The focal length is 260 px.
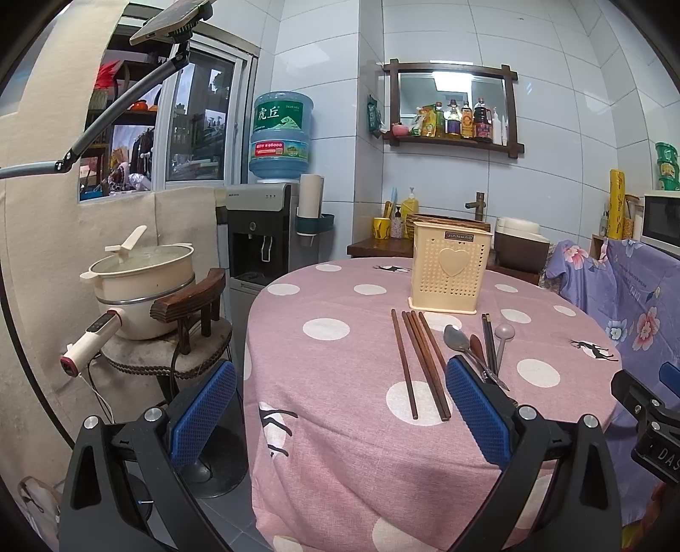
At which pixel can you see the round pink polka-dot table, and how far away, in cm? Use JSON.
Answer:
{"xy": [340, 382], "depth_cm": 26.9}

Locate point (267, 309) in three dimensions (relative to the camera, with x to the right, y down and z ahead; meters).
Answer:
(-0.126, 0.043, 0.439)

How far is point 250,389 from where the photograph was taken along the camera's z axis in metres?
0.29

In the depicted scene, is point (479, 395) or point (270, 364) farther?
point (270, 364)

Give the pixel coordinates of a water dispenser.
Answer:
(264, 229)

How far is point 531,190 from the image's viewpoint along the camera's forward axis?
102.7 centimetres

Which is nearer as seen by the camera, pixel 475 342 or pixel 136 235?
pixel 475 342

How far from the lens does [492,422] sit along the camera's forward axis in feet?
0.21

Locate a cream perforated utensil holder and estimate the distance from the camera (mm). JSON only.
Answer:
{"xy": [449, 274], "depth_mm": 429}

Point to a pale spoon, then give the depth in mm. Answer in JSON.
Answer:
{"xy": [502, 336], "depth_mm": 350}

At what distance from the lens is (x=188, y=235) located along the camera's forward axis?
0.89 meters

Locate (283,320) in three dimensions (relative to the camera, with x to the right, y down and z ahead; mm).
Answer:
(-91, 57, 403)

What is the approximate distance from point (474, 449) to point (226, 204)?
44.42 inches

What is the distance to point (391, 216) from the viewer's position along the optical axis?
133.3 cm

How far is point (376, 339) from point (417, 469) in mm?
207

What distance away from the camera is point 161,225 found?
0.76 metres

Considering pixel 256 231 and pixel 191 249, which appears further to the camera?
pixel 256 231

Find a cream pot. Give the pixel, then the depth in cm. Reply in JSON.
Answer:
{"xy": [140, 280], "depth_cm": 40.8}

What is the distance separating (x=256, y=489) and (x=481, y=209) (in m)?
1.34

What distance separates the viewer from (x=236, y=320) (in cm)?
116.0

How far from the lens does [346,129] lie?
98.4 cm

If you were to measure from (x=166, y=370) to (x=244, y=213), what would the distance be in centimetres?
71.3
